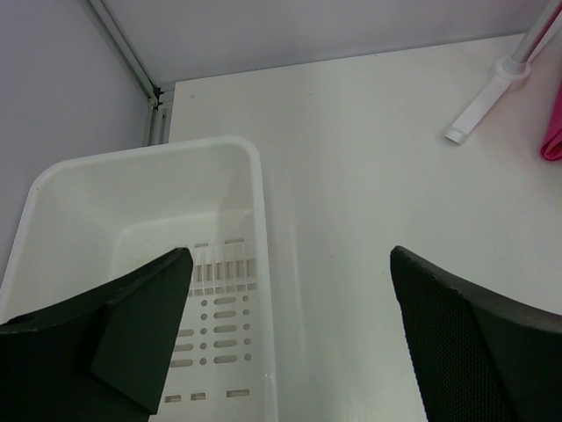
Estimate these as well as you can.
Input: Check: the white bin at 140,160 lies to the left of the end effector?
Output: yes
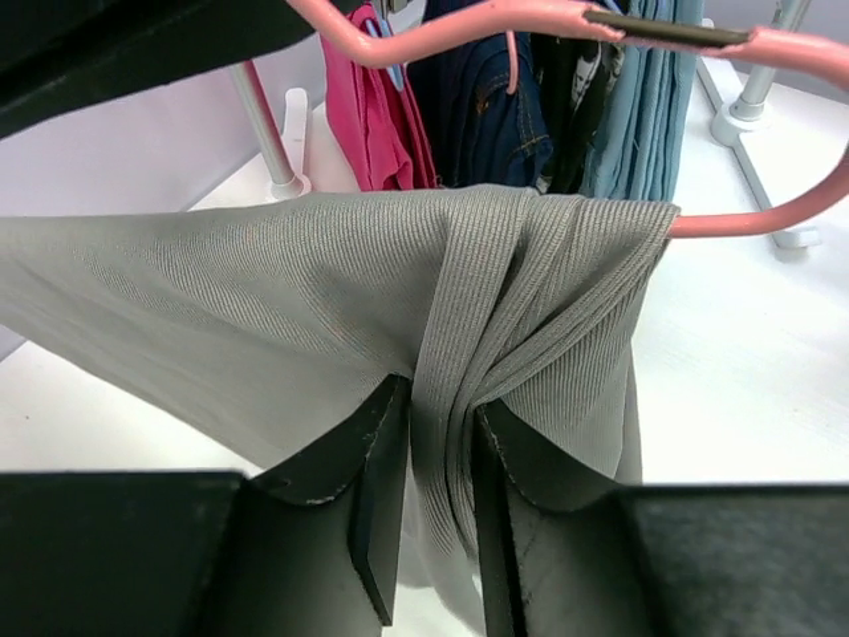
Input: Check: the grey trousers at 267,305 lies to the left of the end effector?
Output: yes
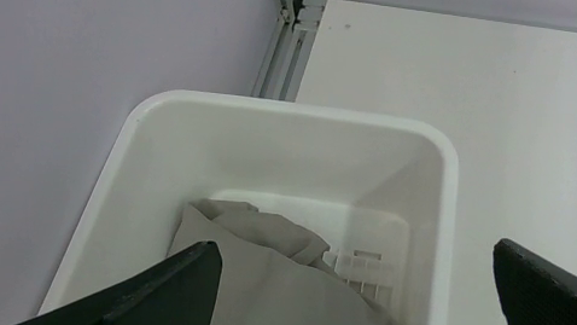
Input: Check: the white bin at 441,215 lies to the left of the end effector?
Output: no
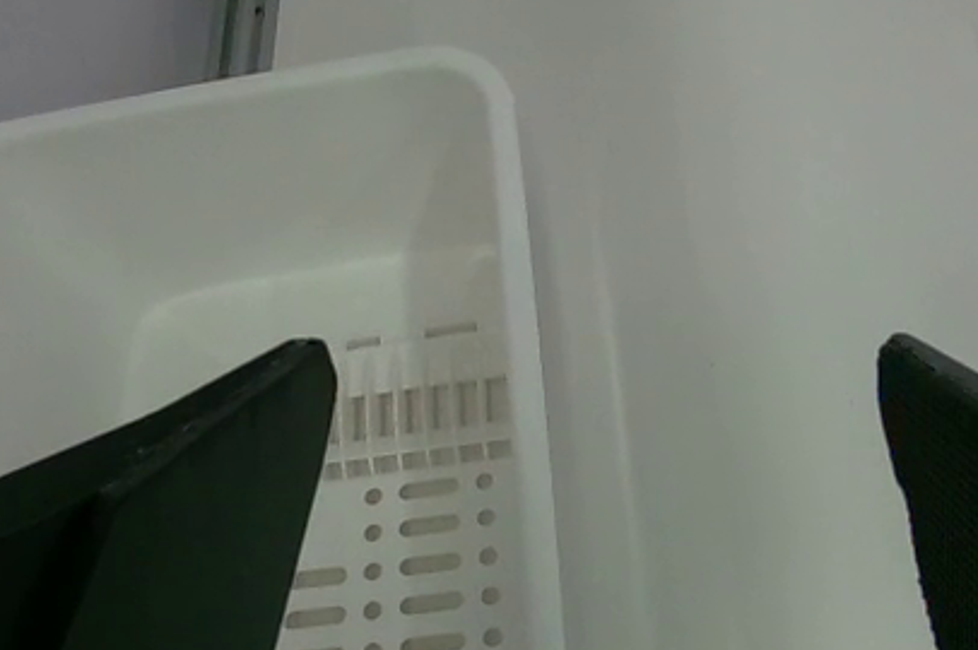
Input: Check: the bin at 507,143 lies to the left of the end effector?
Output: yes
